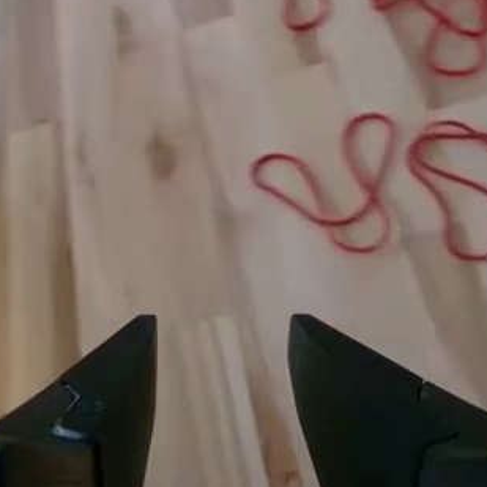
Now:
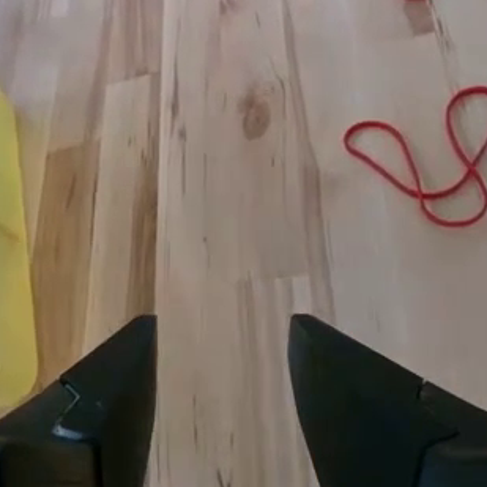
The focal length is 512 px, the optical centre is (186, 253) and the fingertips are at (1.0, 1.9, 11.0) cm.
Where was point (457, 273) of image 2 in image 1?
[371, 298]
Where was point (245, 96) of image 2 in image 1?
[150, 138]
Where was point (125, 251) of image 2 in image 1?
[44, 311]
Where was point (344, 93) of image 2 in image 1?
[247, 128]
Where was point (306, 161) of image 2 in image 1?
[217, 199]
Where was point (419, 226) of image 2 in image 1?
[330, 255]
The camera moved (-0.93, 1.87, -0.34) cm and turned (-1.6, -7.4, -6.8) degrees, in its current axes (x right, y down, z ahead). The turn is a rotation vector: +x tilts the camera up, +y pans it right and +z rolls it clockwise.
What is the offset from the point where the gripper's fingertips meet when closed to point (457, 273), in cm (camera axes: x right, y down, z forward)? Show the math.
Same point in image 1: (371, 298)
Lens distortion: small
Corrected for the turn = (371, 298) rotated by (1.6, 7.4, 6.8) degrees = (443, 313)
Parallax in y = 313 - 273 = 40 px
Pixels from centre = 313 - 253 = 60 px
Depth = (focal length * move down - pixels from centre * move ahead) / parallax = (512 * 1.87 - 60 * (-0.34)) / 40 = (957.44 - (-20.4)) / 40 = 977.84 / 40 = 24.4 cm
Right of the camera = (x - centre x) * depth / focal length = (457 - 186) * 24.4 / 512 = 12.9 cm
Down from the camera = (y - centre y) * depth / focal length = (273 - 253) * 24.4 / 512 = 1.0 cm
Offset = (right, down, depth) - fingertips = (12.9, 1.0, 24.4) - (1.0, 1.9, 11.0) = (11.9, -0.9, 13.4) cm
Between the fingers? no
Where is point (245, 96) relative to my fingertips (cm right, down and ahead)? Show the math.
Same point in image 1: (150, 138)
Lens distortion: small
Corrected for the turn = (150, 138) rotated by (1.6, 7.4, 6.8) degrees = (231, 123)
Parallax in y = 123 - 96 = 27 px
Pixels from centre = 123 - 253 = -130 px
Depth = (focal length * move down - pixels from centre * move ahead) / parallax = (512 * 1.87 - (-130) * (-0.34)) / 27 = (957.44 - 44.2) / 27 = 913.24 / 27 = 33.8 cm
Right of the camera = (x - centre x) * depth / focal length = (245 - 186) * 33.8 / 512 = 3.9 cm
Down from the camera = (y - centre y) * depth / focal length = (96 - 253) * 33.8 / 512 = -10.4 cm
Offset = (right, down, depth) - fingertips = (3.9, -10.4, 33.8) - (1.0, 1.9, 11.0) = (2.9, -12.3, 22.8) cm
Between the fingers? no
